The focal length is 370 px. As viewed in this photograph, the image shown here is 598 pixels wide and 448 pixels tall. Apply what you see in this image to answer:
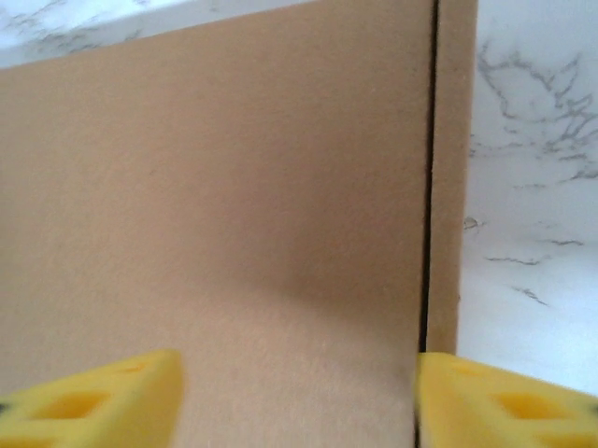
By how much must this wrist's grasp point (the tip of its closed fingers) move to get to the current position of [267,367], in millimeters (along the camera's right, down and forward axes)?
(-11, 10, 28)

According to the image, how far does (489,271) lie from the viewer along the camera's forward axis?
13.4cm

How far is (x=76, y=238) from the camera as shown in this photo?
0.158 metres

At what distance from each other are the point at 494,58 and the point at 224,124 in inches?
3.83

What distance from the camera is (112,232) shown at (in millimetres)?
149

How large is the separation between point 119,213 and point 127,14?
119 millimetres

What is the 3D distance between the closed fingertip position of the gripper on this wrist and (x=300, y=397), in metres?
0.031

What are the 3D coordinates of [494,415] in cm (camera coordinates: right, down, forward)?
(3.3, 3.2, 6.1)

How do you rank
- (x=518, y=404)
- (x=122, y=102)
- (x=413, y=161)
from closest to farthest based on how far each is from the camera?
1. (x=518, y=404)
2. (x=413, y=161)
3. (x=122, y=102)

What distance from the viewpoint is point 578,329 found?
0.124 meters

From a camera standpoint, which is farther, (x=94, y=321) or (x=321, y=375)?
(x=94, y=321)

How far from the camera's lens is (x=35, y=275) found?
0.169 m

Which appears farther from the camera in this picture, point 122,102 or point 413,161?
point 122,102

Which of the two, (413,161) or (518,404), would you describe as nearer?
(518,404)

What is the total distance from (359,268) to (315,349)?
30 millimetres

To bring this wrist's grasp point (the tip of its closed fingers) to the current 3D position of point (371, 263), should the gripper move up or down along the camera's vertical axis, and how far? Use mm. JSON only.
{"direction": "up", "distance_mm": 25}

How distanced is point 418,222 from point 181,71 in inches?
4.09

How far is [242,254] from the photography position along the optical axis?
124mm

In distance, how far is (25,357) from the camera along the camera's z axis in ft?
0.562

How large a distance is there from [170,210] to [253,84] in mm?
55

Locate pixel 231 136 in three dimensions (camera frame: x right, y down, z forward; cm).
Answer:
(-2.4, -3.2, 12.9)

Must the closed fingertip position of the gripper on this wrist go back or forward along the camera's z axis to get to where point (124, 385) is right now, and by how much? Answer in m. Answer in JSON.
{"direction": "back", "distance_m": 0.022}

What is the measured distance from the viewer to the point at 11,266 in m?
0.177

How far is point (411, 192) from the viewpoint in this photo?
0.350ft

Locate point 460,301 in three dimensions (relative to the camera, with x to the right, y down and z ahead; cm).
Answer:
(6.1, 2.8, 13.9)

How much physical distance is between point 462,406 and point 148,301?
112 mm

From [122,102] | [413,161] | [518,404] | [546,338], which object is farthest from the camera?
[122,102]
